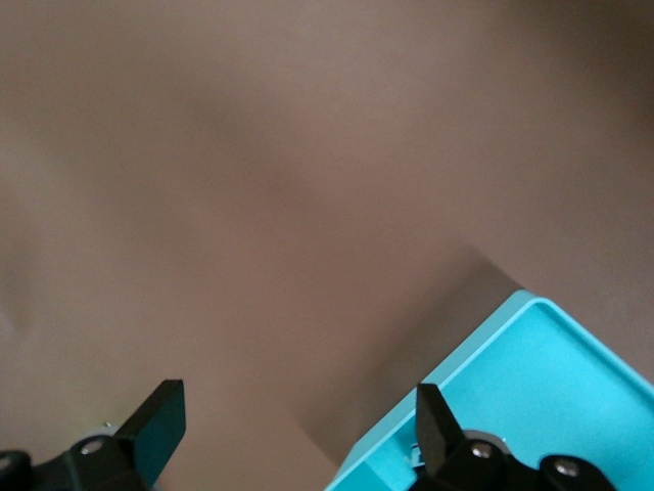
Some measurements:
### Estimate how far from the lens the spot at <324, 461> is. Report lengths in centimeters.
49.5 centimetres

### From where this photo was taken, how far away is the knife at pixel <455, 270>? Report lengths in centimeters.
I'd need a view that shows the knife, and this one doesn't.

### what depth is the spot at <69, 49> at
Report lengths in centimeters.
51.9 centimetres

